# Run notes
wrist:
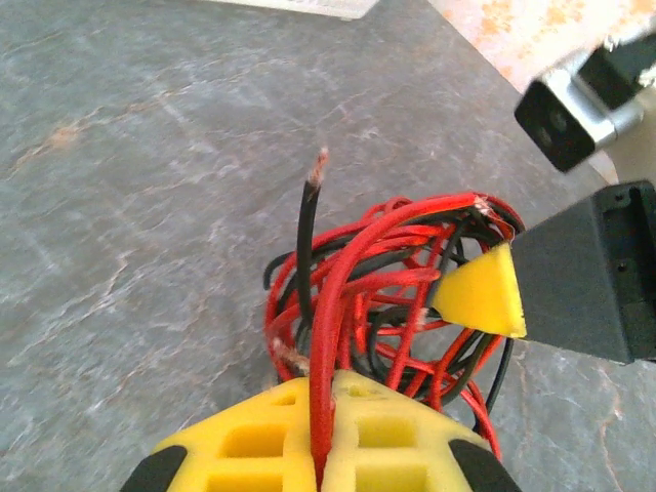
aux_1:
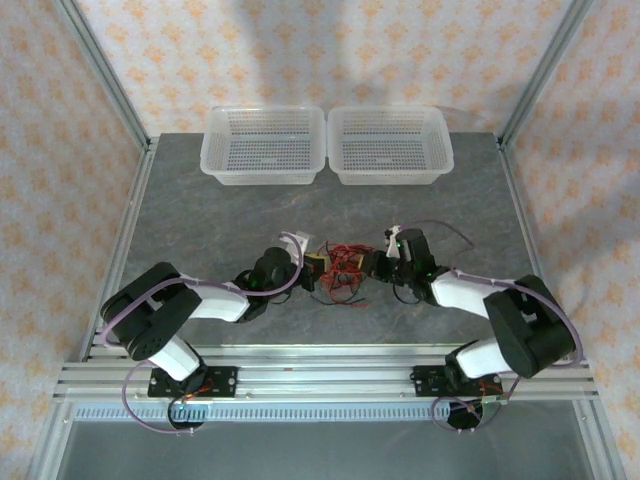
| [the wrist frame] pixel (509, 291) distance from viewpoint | 142 mm |
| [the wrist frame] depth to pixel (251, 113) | 265 mm |
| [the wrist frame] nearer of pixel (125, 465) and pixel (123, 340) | pixel (125, 465) |
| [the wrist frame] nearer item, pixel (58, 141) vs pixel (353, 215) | pixel (58, 141) |
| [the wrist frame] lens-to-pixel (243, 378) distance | 165 mm |
